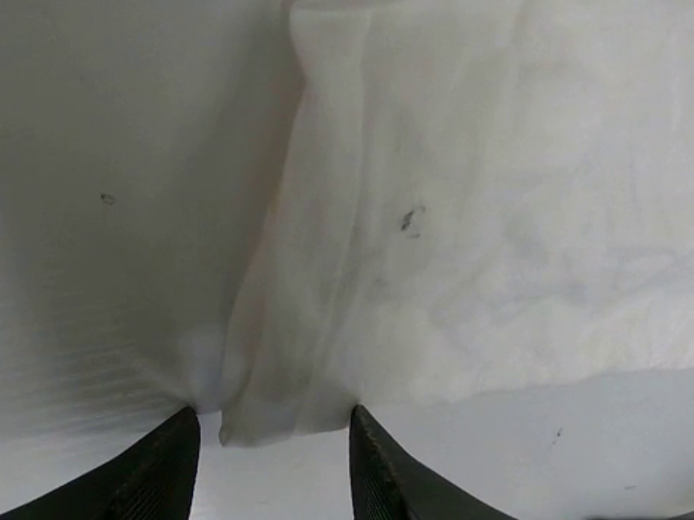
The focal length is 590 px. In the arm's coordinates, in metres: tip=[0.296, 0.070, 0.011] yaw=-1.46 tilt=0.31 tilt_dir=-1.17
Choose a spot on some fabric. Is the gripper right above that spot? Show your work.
Fabric: pixel (522, 195)
Where the gripper would land: (268, 413)
Offset right in the picture ≈ 0.055 m
Offset up in the picture ≈ 0.056 m
Picture right, in the arm's axes = (cos(yaw), sin(yaw)) = (cos(-1.46), sin(-1.46)) = (0.111, -0.994)
Picture up, in the arm's axes = (-sin(yaw), cos(yaw)) = (0.994, 0.111)
Move = offset right × picture right + offset up × picture up = 0.055 × (0.111, -0.994) + 0.056 × (0.994, 0.111) = (0.062, -0.048) m
Goal = tip + move = (0.296, 0.070) + (0.062, -0.048) = (0.358, 0.022) m
Distance to move = √(0.062² + (-0.048)²) = 0.078 m
Lined up (within 0.02 m)? 0.078 ≥ 0.02, so no
